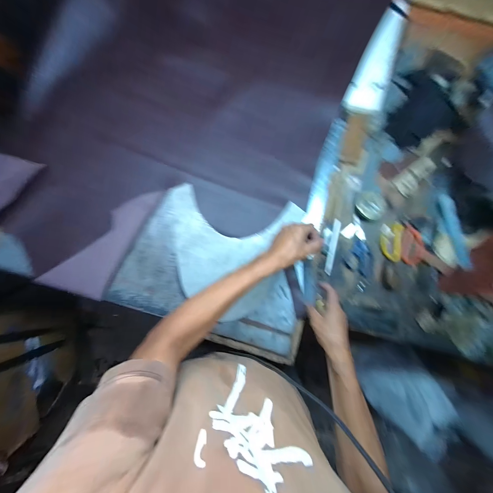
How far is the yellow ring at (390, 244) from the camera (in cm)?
56.8
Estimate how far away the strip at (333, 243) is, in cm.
56.6
